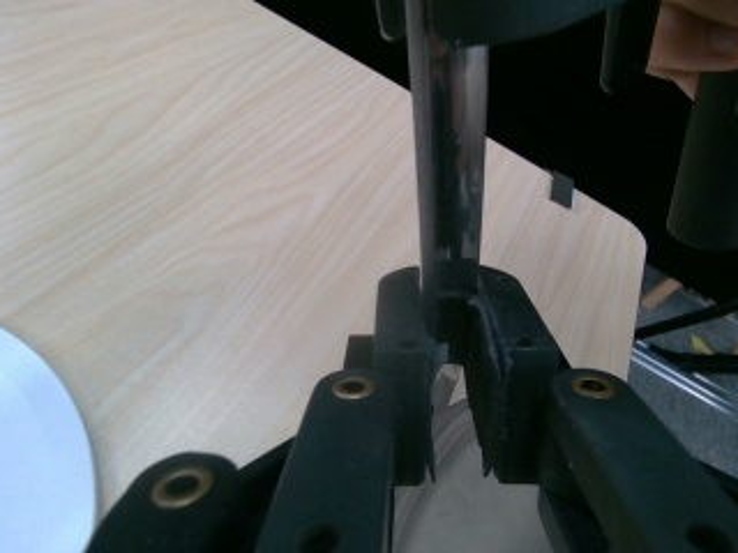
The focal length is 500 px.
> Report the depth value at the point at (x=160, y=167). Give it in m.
about 0.312 m
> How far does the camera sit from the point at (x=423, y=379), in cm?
about 7.8 cm
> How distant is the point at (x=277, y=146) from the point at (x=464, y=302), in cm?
about 29.3 cm
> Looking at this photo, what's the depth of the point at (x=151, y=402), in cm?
about 22.3 cm
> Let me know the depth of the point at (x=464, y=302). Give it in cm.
about 9.3 cm
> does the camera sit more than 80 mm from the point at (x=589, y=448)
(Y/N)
N
